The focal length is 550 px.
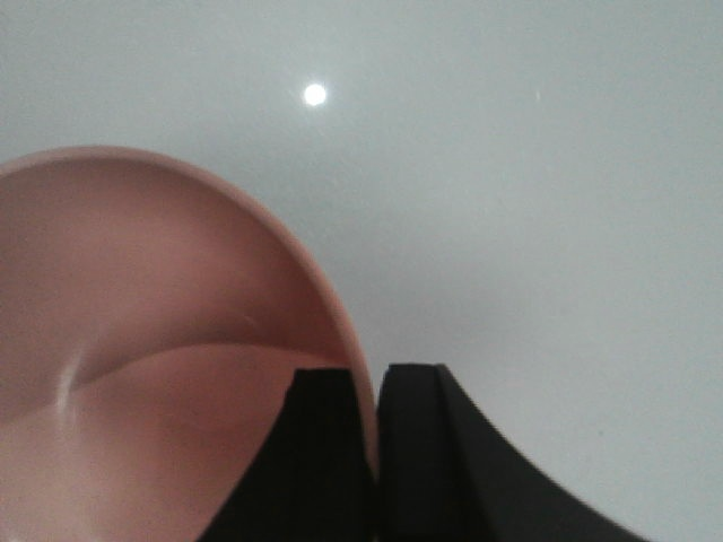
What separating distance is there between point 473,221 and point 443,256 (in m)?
0.022

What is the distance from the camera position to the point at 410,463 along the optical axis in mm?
84

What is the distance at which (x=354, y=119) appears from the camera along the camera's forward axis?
0.280m

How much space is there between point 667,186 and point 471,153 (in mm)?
89

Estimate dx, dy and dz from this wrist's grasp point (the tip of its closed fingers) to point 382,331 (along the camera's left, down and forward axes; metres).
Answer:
(-0.008, 0.001, 0.135)

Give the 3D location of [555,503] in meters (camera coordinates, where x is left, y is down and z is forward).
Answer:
(-0.025, 0.031, 0.072)

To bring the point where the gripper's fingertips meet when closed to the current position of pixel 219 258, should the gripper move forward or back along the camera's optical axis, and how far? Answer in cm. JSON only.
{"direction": "forward", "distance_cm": 3.4}

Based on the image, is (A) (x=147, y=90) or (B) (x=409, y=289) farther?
(A) (x=147, y=90)

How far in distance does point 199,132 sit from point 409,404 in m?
0.229

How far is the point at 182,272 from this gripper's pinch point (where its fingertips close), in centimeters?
6.8

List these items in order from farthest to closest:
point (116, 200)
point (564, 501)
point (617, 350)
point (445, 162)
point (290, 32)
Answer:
point (290, 32) > point (445, 162) > point (617, 350) > point (116, 200) > point (564, 501)

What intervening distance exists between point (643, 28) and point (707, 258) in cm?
11.7

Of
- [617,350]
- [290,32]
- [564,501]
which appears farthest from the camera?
[290,32]

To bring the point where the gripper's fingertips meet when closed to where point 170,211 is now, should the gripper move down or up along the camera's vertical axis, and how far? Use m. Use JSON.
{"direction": "up", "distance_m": 0.043}

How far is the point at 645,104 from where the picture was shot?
0.266 m

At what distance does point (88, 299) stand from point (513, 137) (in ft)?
0.659

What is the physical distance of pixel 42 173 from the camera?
125 mm

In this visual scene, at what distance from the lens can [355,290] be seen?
0.846 ft

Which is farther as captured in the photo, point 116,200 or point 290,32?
point 290,32

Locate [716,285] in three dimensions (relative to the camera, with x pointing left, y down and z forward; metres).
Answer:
(-0.155, 0.012, 0.242)

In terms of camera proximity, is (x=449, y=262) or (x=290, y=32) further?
(x=290, y=32)

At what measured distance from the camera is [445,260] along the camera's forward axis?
10.13 inches

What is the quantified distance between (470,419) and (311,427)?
1.03 inches

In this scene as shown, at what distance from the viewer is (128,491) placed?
15.6 centimetres

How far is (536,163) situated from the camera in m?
0.264

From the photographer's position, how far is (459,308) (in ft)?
0.824

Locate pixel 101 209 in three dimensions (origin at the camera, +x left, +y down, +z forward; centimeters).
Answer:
(6.2, -1.2, 13.5)
